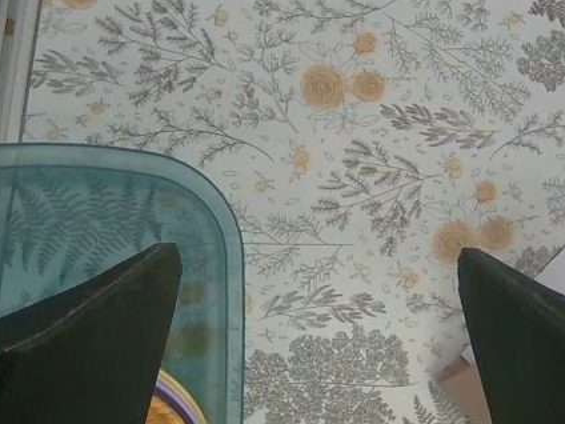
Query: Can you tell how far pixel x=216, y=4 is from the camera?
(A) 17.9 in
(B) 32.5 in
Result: A
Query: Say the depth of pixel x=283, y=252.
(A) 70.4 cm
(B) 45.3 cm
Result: B
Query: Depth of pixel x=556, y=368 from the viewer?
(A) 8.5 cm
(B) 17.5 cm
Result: A
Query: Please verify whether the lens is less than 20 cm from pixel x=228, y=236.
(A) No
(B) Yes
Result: A
